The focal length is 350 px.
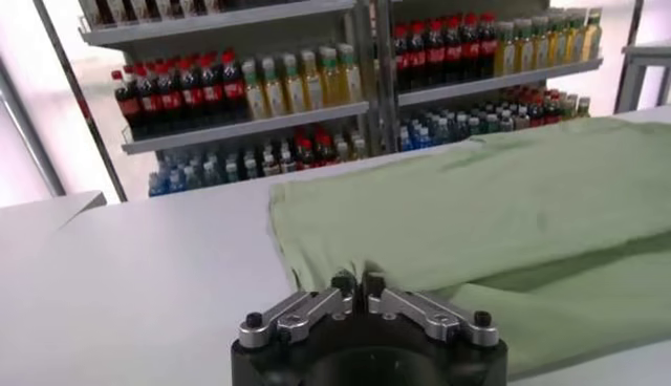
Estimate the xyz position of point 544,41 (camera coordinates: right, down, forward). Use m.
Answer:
(0.804, -0.603, 1.317)

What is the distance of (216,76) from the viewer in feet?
3.910

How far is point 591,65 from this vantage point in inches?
53.89

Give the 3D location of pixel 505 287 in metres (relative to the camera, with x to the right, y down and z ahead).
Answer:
(0.127, 0.067, 0.258)

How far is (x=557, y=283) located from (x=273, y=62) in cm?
118.5

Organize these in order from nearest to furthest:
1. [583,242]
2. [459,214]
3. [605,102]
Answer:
[583,242]
[459,214]
[605,102]

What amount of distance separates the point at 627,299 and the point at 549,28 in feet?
4.728

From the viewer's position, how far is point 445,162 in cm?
47.5

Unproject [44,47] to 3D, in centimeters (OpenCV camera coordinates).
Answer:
(-140.7, -72.8, 165.8)

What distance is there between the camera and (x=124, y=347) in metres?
0.257

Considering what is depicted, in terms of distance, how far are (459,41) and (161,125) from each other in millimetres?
1132

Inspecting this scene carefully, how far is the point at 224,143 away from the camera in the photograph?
149.0cm

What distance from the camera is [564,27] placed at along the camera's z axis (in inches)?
51.87

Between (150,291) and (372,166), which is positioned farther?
(372,166)

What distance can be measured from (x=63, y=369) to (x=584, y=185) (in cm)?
50.4

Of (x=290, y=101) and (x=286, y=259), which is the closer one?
(x=286, y=259)

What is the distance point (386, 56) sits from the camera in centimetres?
114.2

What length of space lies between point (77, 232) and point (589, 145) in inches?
27.18

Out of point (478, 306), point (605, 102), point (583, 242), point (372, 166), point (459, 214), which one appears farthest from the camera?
point (605, 102)

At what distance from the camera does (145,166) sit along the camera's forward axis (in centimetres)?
172.7

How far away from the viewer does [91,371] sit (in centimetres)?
24.1

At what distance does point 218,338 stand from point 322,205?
200 millimetres

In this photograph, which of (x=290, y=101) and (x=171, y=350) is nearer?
(x=171, y=350)
